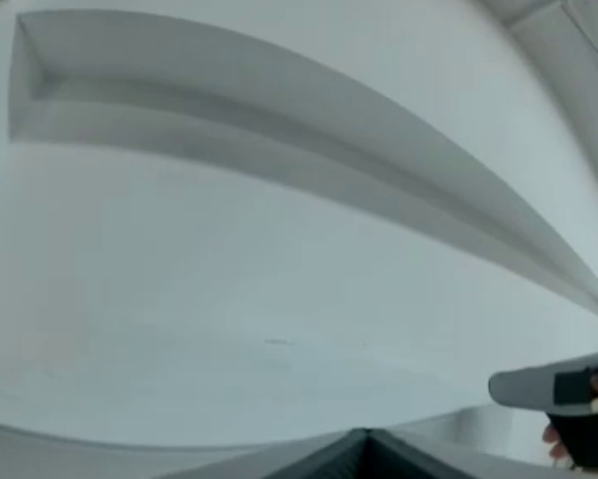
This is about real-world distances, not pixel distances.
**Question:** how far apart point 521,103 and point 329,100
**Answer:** About 0.866m, straight-line.

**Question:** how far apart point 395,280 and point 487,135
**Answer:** About 0.459m, straight-line.

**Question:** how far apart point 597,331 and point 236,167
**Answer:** About 3.024m, straight-line.

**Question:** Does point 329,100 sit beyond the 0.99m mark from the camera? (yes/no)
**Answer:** No.

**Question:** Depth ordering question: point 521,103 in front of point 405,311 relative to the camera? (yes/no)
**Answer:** No.

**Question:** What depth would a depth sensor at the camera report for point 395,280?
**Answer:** Maybe 0.533m.

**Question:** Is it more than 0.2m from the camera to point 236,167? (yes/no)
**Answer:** Yes.

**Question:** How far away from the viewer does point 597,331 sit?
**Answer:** Depth: 1.212m.

